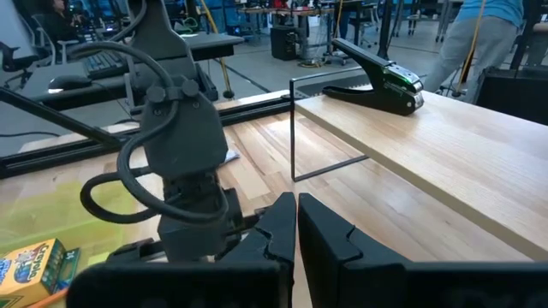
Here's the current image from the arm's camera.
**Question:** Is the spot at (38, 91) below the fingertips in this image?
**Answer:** No

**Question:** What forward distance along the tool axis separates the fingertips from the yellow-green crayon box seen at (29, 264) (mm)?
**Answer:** About 158 mm

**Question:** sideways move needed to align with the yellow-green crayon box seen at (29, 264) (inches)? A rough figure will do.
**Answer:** Left by 11 in

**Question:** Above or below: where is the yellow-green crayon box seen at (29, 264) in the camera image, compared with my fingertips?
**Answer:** Below

